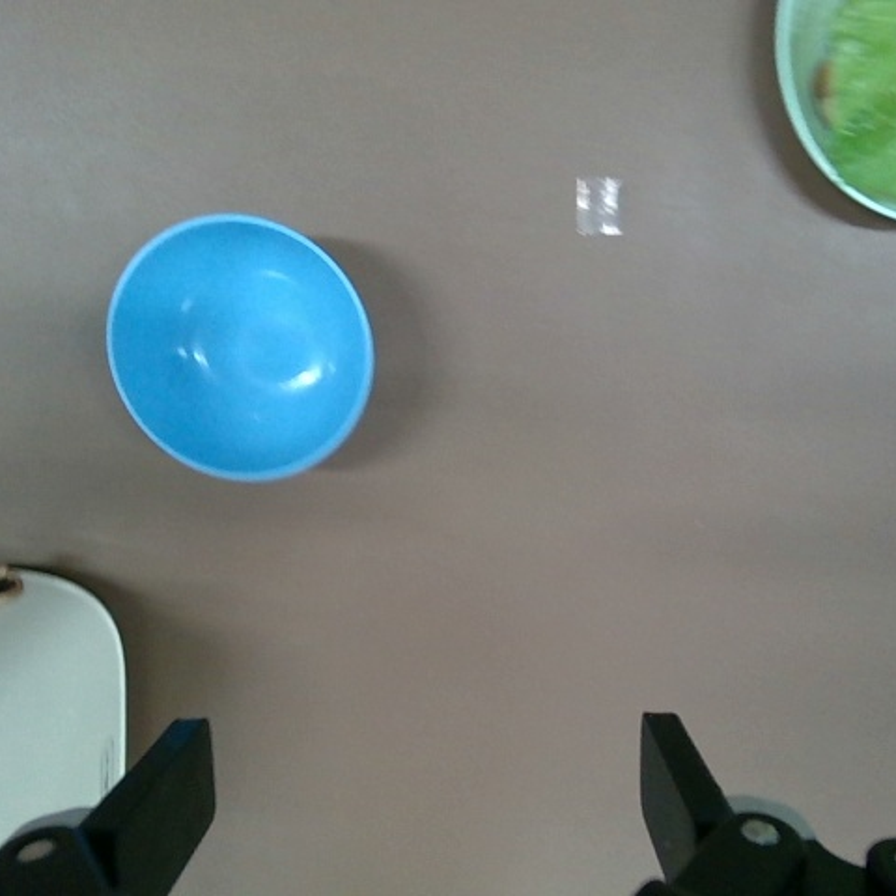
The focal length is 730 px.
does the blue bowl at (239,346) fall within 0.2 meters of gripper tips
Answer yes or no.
No

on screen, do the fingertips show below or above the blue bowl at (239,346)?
Below

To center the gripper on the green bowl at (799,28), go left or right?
Right

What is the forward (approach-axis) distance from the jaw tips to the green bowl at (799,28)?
22.4 centimeters

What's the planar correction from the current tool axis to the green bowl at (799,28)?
Right: 17.4 centimeters / up: 26.1 centimeters

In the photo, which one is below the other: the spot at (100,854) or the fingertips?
The spot at (100,854)

